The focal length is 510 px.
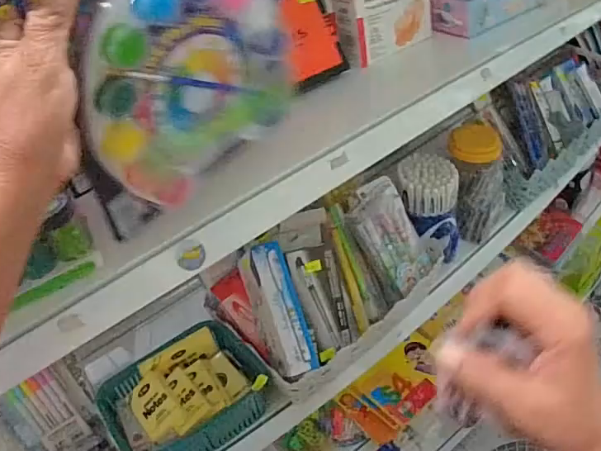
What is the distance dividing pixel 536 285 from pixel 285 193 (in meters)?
0.252

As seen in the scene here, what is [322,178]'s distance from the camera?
455 mm

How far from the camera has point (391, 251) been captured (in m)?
0.660

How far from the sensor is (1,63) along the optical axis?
20.0 centimetres

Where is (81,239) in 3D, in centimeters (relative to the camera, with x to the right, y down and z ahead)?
(-16.7, 1.0, 36.2)

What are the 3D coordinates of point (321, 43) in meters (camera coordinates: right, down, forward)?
(0.028, -0.202, 0.543)

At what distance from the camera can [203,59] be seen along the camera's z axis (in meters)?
0.308

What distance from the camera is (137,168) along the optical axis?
0.304 metres

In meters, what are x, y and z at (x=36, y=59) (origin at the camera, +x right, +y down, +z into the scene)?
(-0.118, -0.078, 0.201)

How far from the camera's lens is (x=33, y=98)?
0.200 m

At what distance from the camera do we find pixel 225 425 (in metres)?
0.578

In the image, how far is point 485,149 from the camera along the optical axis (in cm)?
75.7

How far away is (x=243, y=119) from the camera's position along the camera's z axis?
0.369 metres
